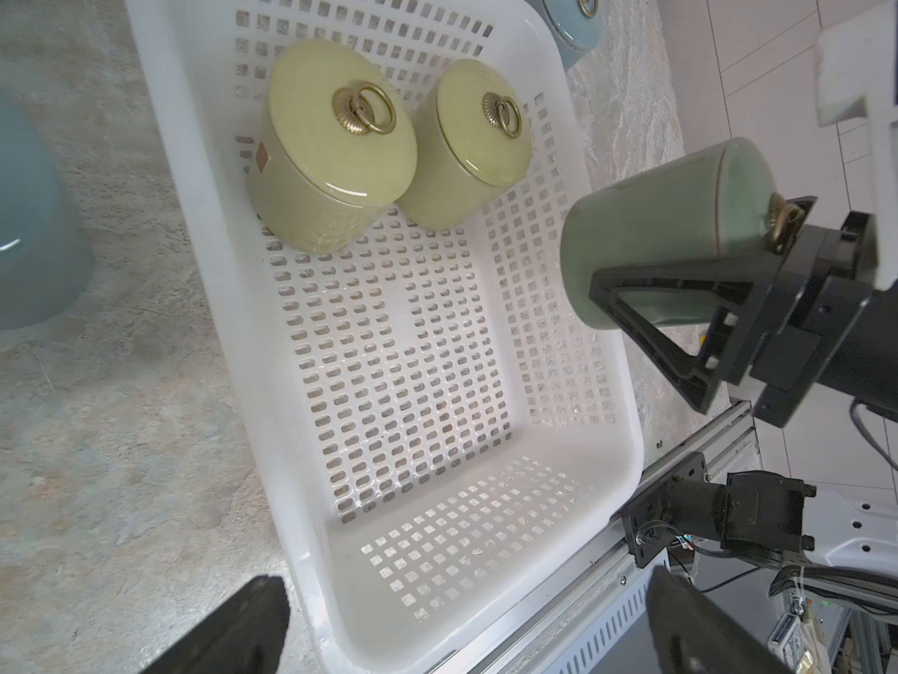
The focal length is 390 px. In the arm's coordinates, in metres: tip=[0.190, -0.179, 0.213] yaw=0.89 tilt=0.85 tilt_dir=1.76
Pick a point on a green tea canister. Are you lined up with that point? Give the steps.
Green tea canister: at (666, 220)
Going straight down, the gripper lands at: (288, 482)
Offset right in the picture ≈ 0.126 m
Offset up in the picture ≈ 0.128 m
Picture right, in the arm's axes = (cos(yaw), sin(yaw)) = (cos(0.89), sin(0.89)) = (0.629, 0.777)
Picture up, in the arm's axes = (-sin(yaw), cos(yaw)) = (-0.777, 0.629)
Move = offset right × picture right + offset up × picture up = 0.126 × (0.629, 0.777) + 0.128 × (-0.777, 0.629) = (-0.020, 0.178) m
New position = tip + move = (0.190, -0.179) + (-0.020, 0.178) = (0.170, -0.001) m
Length of the move = √((-0.020)² + 0.178²) = 0.179 m
Lined up (within 0.02 m)? 0.179 ≥ 0.02, so no
